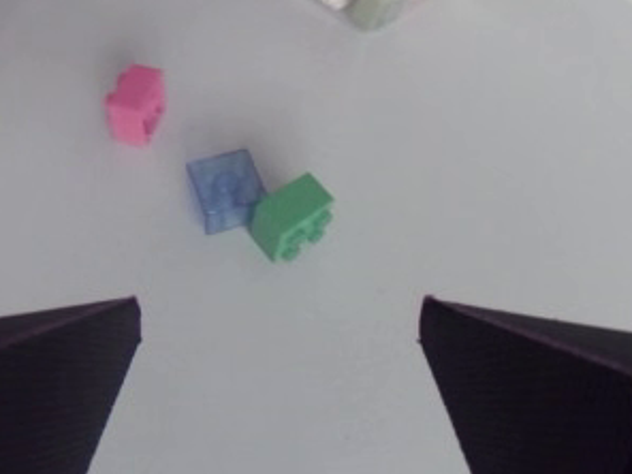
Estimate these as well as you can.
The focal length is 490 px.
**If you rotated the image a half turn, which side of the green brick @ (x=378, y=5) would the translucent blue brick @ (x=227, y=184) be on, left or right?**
Right

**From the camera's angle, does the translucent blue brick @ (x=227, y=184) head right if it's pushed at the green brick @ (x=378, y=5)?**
Yes

